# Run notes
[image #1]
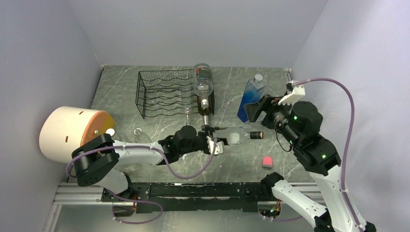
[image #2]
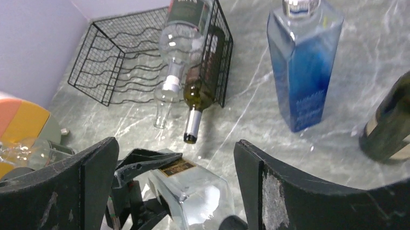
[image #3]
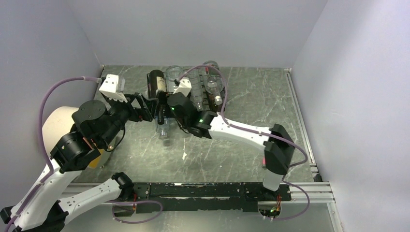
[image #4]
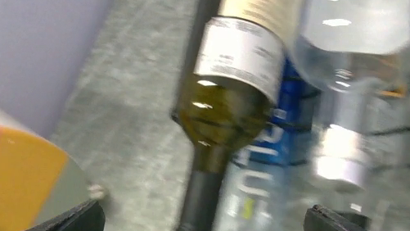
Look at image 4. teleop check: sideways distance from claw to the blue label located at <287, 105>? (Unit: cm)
7.0 cm right.
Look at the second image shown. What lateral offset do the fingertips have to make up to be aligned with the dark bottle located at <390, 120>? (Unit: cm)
25.9 cm right.
